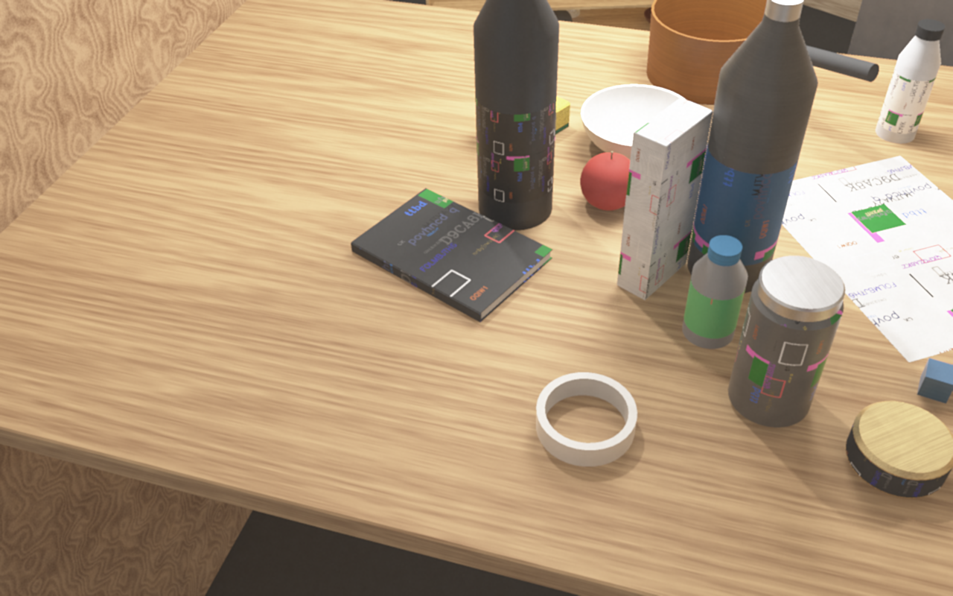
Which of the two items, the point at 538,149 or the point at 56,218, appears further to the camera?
the point at 56,218

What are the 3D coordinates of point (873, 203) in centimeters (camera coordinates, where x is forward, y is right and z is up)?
(108.5, 46.8, 11.2)

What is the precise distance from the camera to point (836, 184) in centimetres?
111.3

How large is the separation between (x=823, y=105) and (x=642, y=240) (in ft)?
1.573

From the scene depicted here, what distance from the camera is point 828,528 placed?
769mm

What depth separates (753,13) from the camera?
1.296m

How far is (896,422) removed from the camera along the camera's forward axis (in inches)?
31.66

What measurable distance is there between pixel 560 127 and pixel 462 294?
34.8 centimetres

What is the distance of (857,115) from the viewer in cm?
122.2

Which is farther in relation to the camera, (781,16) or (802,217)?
(802,217)

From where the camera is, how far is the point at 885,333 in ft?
3.054

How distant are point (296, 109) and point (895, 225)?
30.63 inches

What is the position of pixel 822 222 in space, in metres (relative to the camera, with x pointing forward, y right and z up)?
(1.062, 0.398, 0.087)

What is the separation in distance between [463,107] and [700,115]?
0.456m

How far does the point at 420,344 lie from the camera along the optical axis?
936 mm

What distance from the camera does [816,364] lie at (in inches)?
31.05

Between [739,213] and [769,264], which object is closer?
[769,264]

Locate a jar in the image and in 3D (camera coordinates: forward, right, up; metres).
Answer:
[785,340], at (0.766, 0.257, -0.035)
